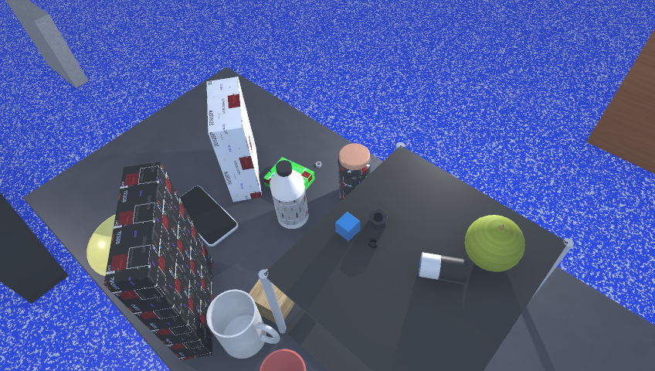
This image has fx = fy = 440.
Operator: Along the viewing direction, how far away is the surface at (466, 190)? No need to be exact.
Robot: Roughly 70 cm.
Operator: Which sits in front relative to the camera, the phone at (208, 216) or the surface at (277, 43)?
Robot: The phone at (208, 216).
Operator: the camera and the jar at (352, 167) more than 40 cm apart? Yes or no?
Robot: Yes.
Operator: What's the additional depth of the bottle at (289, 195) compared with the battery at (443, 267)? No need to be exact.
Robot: Roughly 26 cm.
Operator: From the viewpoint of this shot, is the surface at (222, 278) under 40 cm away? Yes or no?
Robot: No.
